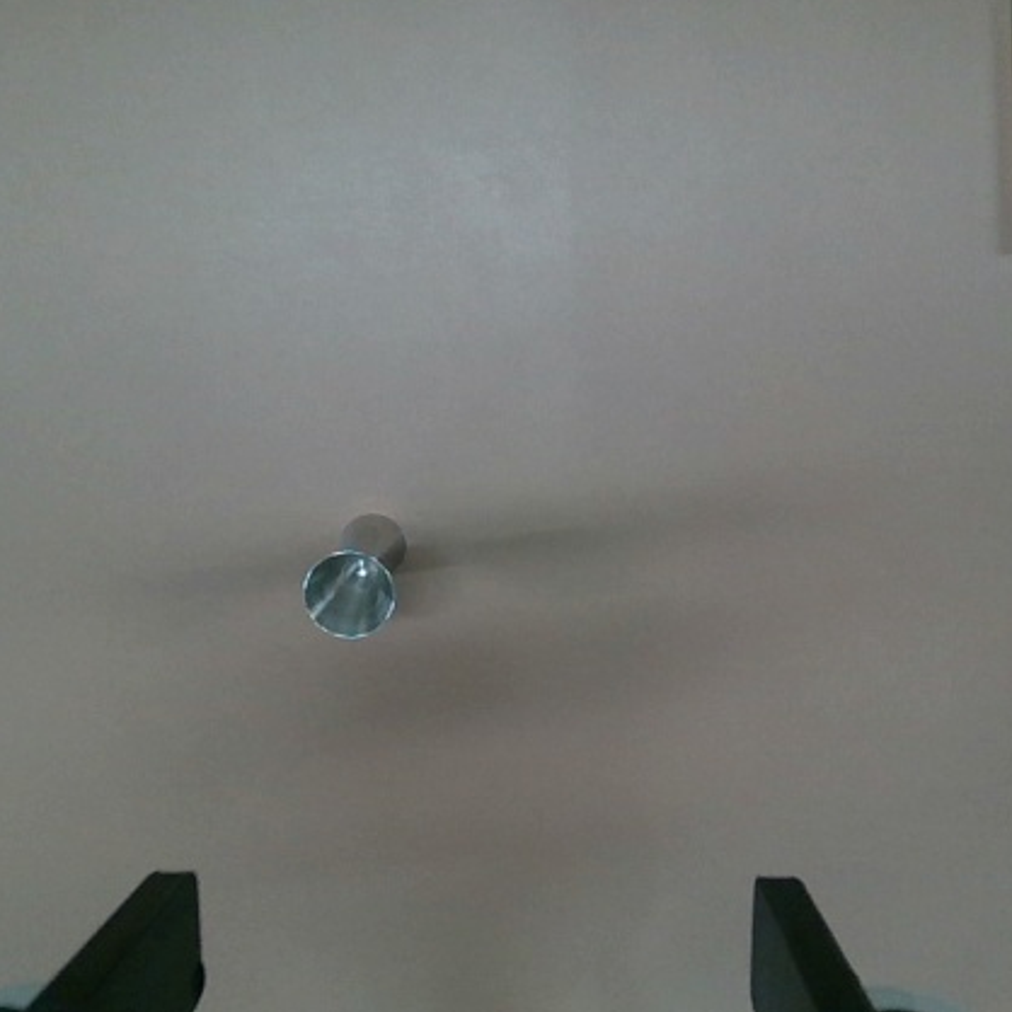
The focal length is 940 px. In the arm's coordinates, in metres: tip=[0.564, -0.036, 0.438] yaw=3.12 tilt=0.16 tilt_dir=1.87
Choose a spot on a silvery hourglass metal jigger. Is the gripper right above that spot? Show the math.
Silvery hourglass metal jigger: at (352, 596)
Where the gripper would land: (487, 464)
Gap right in the picture ≈ -0.074 m
Gap up in the picture ≈ -0.052 m
Picture right, in the arm's axes = (cos(yaw), sin(yaw)) = (cos(3.12), sin(3.12)) = (-1.000, 0.022)
Picture up, in the arm's axes = (-sin(yaw), cos(yaw)) = (-0.022, -1.000)
Move = gap right × picture right + gap up × picture up = -0.074 × (-1.000, 0.022) + (-0.052) × (-0.022, -1.000) = (0.075, 0.050) m
New position = tip + move = (0.564, -0.036) + (0.075, 0.050) = (0.639, 0.014) m
Distance to move = √(0.075² + 0.050²) = 0.090 m
Lined up (within 0.02 m)? 0.090 ≥ 0.02, so no
